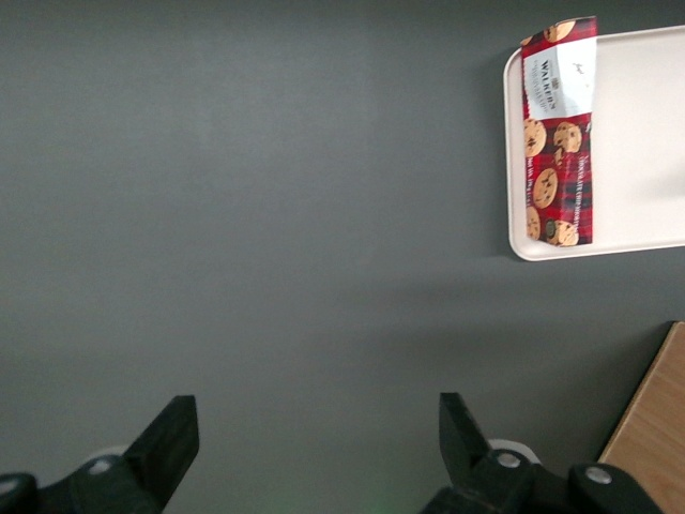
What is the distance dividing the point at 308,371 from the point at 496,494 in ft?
1.68

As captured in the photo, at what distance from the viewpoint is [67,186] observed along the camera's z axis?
1.777 ft

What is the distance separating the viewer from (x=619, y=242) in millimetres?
538

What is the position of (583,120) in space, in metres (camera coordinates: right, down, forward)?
(0.247, -0.148, 0.428)

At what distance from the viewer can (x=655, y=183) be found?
1.716ft

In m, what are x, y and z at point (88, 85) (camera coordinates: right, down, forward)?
(-0.323, -0.222, 0.517)

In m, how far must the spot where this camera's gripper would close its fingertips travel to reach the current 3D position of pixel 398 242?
0.40

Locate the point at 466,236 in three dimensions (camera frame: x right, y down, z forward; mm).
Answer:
(157, -35, 543)

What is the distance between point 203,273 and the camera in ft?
1.84

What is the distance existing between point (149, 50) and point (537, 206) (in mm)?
514

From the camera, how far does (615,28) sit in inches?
19.42

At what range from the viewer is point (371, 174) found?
1.741 ft

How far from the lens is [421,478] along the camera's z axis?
0.61 m

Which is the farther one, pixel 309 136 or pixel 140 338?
pixel 140 338

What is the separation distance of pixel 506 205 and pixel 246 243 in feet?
1.13

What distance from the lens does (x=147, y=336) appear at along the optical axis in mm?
579

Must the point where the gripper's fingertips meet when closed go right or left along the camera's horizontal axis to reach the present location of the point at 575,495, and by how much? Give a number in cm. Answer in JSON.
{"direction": "right", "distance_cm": 6.4}

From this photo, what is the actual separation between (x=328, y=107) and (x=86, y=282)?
0.40 metres

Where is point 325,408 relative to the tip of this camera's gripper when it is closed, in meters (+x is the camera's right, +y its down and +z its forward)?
(-0.016, 0.156, 0.429)

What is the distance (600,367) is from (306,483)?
1.488ft

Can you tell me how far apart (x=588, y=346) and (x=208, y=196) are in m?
0.55

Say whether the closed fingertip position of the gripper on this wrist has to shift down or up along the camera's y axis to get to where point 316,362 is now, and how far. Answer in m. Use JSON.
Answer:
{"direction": "down", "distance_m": 0.087}

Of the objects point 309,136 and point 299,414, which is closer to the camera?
point 309,136

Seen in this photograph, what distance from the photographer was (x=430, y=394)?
1.921 feet

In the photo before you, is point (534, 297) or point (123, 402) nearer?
point (534, 297)
